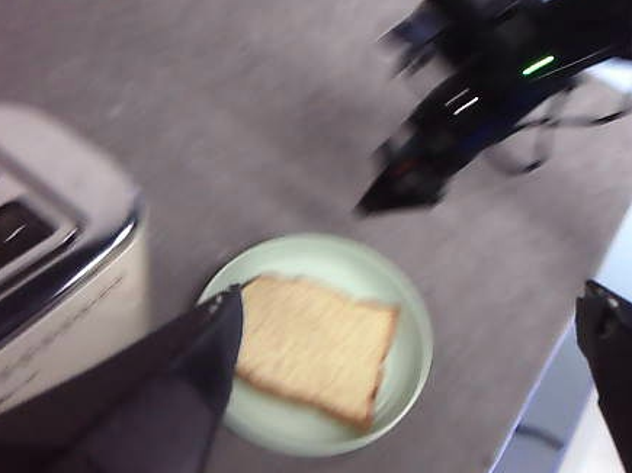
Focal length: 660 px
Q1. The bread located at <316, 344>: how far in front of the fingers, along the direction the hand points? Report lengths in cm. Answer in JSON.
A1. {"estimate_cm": 34.9}

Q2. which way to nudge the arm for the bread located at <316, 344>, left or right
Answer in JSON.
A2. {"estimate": "left"}

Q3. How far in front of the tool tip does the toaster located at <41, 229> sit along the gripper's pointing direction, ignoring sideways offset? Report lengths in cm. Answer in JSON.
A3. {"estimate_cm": 23.7}

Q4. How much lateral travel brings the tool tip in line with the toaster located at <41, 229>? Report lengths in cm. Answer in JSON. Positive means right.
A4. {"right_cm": -21.7}

